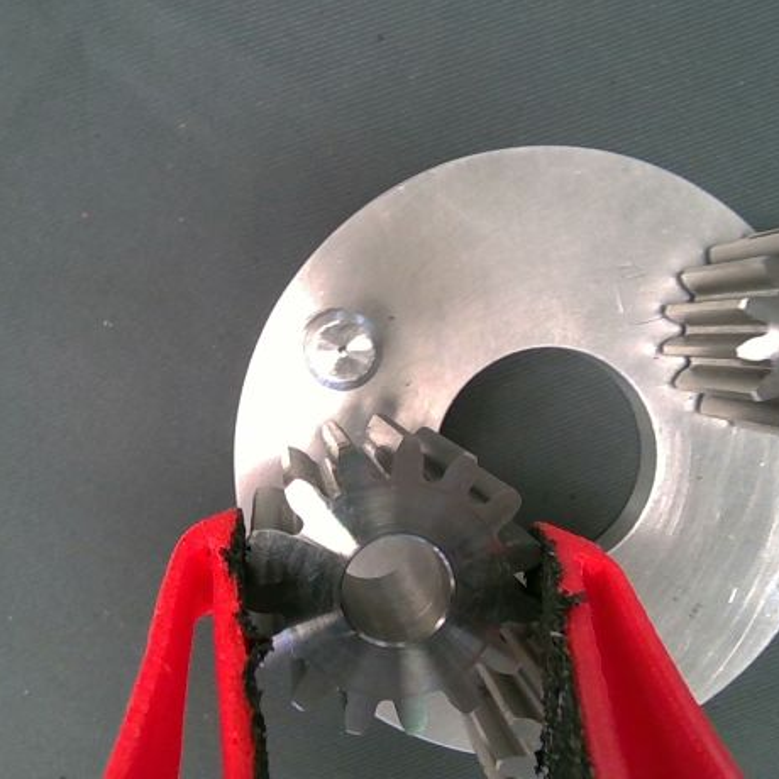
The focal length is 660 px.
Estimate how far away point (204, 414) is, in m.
0.145
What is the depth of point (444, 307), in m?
0.139
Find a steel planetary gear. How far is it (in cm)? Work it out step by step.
Position in the image: (390, 551)
Edge pixels: (395, 424), (395, 710)
Size in pixels = 710 − 424 = 286 px
True size ≈ 3.9 cm
Distance from the camera = focal length × true size / size in pixels = 660 × 3.9 / 286 = 9.0 cm
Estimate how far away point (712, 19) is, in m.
0.146
